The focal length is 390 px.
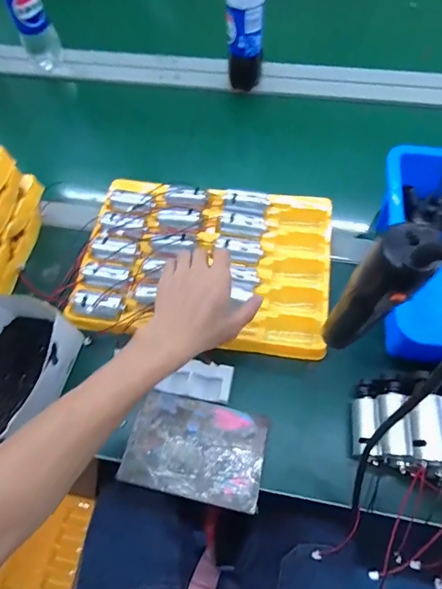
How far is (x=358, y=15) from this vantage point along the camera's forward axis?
1041mm

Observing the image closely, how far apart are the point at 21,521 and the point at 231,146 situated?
0.749 metres

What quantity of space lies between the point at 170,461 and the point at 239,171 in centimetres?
62.8

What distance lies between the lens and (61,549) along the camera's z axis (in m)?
0.904

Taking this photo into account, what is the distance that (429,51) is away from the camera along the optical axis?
1.057 meters

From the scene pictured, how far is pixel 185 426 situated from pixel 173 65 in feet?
2.288

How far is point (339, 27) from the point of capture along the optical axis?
1.064 m

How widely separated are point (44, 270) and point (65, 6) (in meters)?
0.775

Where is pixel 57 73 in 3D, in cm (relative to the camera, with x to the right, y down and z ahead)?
(-32.7, -44.3, 78.5)

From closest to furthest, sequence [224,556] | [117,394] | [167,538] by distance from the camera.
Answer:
[117,394]
[167,538]
[224,556]

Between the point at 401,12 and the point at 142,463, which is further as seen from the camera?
the point at 401,12

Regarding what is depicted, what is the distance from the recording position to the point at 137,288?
49.6cm

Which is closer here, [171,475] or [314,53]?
[171,475]

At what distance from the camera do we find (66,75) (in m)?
0.776

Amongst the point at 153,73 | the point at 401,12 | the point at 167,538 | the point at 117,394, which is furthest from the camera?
the point at 401,12

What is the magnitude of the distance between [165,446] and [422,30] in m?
1.209

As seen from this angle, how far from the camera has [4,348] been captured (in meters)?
0.475

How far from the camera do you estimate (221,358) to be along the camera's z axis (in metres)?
0.488

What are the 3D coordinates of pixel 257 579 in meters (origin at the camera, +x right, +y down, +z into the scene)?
(0.047, 0.370, 0.509)

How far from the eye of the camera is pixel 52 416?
12.27 inches

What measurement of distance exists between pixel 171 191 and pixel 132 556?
510 millimetres

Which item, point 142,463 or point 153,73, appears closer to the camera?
point 142,463

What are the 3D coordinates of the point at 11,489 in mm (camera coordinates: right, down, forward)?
(-153, 143, 287)
